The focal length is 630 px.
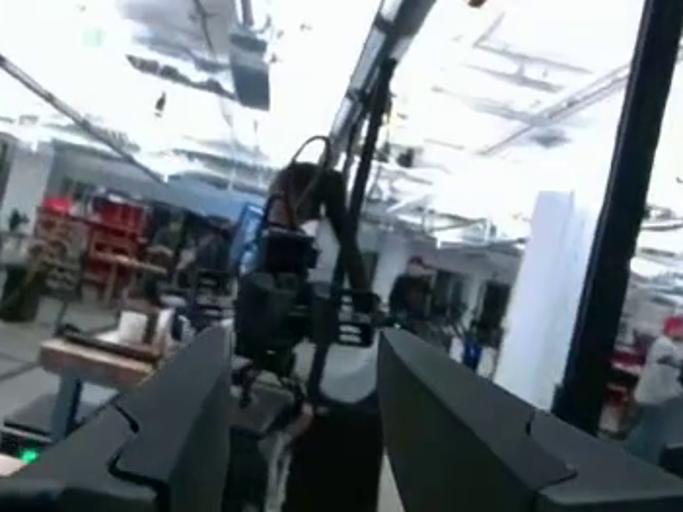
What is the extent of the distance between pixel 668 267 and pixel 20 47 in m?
5.411

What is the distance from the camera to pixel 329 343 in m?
0.604

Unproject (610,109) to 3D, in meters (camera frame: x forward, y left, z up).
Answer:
(4.676, -1.858, 1.026)

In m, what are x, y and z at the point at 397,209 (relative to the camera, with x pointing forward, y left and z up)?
(5.171, -0.433, 0.377)

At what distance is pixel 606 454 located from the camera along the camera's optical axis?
0.229 ft

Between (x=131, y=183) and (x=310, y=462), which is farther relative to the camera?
(x=131, y=183)

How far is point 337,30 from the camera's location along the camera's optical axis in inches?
170.75

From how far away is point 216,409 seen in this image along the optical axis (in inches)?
3.23

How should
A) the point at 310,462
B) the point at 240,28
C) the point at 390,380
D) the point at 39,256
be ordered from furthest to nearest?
the point at 39,256 → the point at 240,28 → the point at 310,462 → the point at 390,380

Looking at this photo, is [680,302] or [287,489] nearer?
[287,489]

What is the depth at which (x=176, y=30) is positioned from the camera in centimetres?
487.8

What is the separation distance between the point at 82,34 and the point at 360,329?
519.4cm

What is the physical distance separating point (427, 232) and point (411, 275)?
0.359m

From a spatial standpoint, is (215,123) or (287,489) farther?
(215,123)

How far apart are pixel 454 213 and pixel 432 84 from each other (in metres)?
1.000

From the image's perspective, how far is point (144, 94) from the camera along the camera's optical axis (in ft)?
16.844

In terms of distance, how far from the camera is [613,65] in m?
4.274

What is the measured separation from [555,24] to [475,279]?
1.922 meters

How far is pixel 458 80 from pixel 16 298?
153.29 inches

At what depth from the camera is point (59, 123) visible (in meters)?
5.049

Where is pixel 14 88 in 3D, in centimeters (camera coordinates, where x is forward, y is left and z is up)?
(495.5, 274.2, 141.0)

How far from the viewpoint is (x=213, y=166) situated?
5.274m

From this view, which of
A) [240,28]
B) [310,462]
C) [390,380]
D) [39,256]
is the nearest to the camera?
[390,380]
